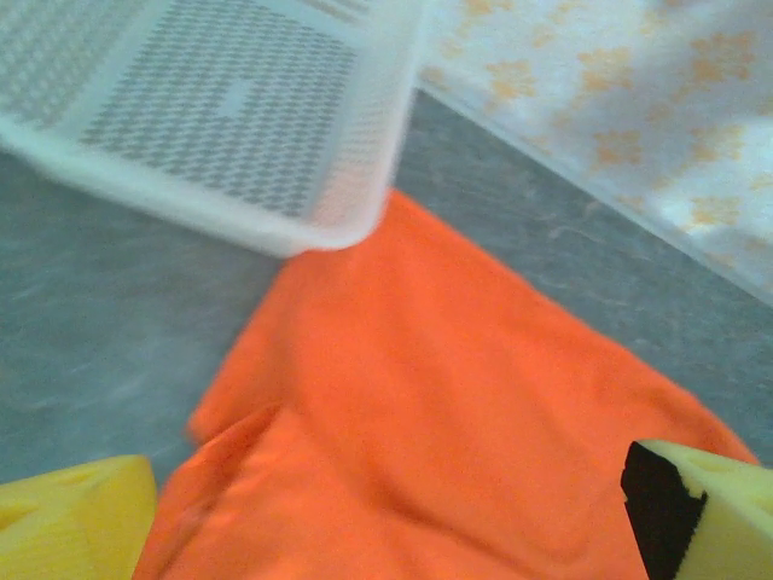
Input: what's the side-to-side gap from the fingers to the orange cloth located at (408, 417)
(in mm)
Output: 16 mm right.
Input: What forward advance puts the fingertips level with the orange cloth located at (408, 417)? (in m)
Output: 0.205 m.
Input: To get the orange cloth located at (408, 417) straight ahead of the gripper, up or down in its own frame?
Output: Down.
